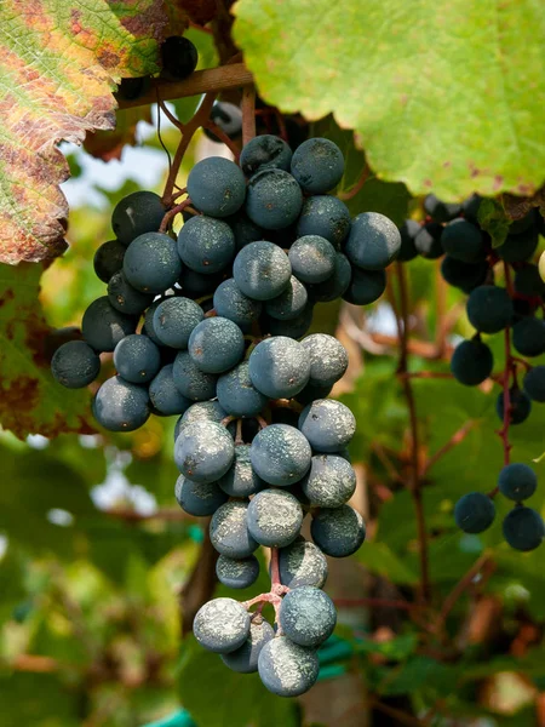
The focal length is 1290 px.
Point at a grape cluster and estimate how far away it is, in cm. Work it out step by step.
Position in the image: (246, 377)
Edge pixels: (222, 159), (275, 692)
Size in the image = √((275 - 222)² + (692 - 159)²) = 536 px
Actual size ≈ 13.6 cm
Depth = focal length · actual size / size in the image = 1290 · 13.6 / 536 = 32.7 cm
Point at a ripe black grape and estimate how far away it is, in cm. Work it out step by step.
Position in the image: (308, 616)
Edge pixels: (299, 588), (315, 647)
Size in the image = √((315 - 299)² + (647 - 588)²) = 61 px
Actual size ≈ 1.4 cm
Depth = focal length · actual size / size in the image = 1290 · 1.4 / 61 = 29.6 cm
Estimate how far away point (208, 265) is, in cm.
33.1
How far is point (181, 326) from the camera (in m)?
0.328
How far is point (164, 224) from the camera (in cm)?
34.4
